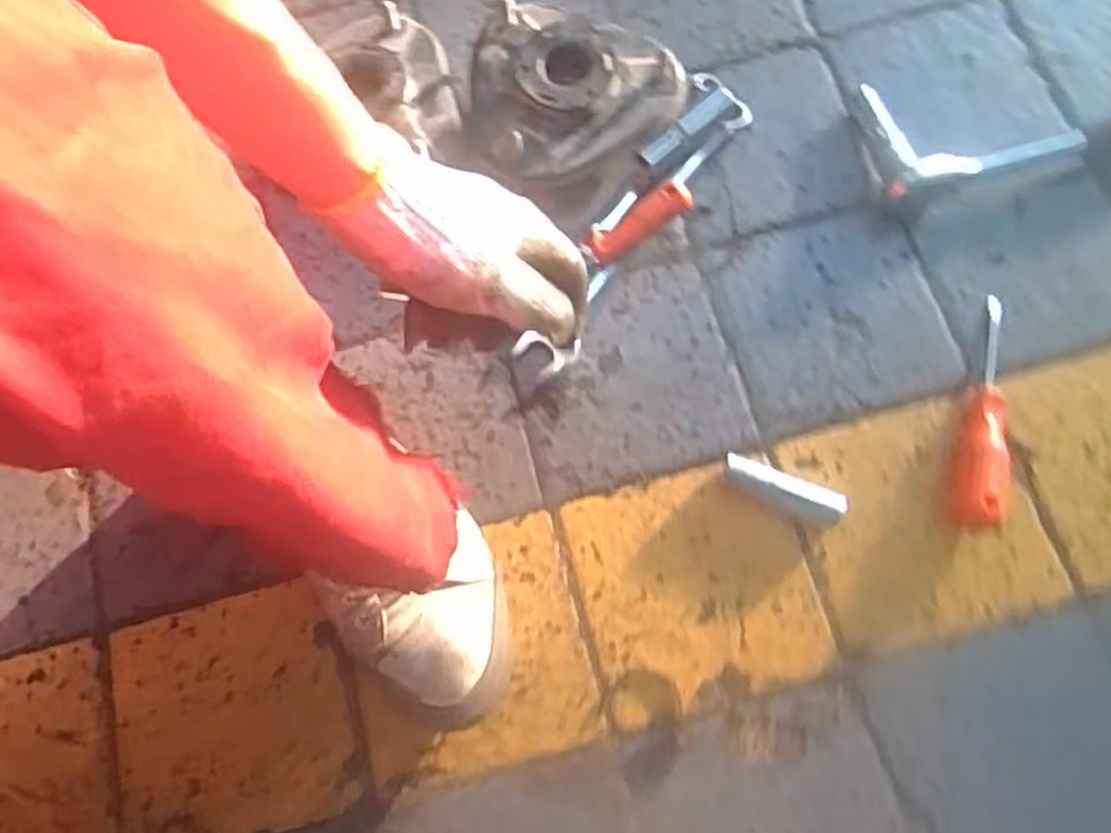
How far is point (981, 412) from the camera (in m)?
0.528
